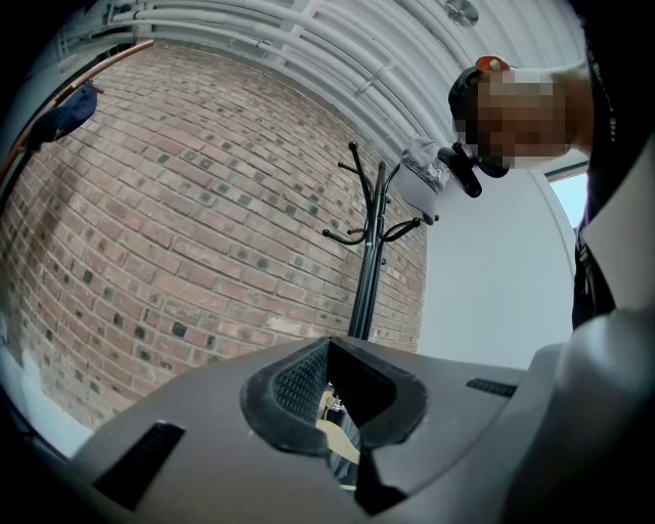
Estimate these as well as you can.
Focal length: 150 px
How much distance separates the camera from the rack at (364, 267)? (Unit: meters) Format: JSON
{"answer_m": 0.356}
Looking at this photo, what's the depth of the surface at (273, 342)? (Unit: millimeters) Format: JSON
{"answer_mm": 473}
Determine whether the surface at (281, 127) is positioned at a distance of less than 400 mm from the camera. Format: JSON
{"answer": false}
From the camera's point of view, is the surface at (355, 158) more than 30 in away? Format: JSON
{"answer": false}
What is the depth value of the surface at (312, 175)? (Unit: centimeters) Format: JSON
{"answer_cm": 66.3}
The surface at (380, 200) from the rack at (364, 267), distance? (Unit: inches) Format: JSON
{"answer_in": 8.3}
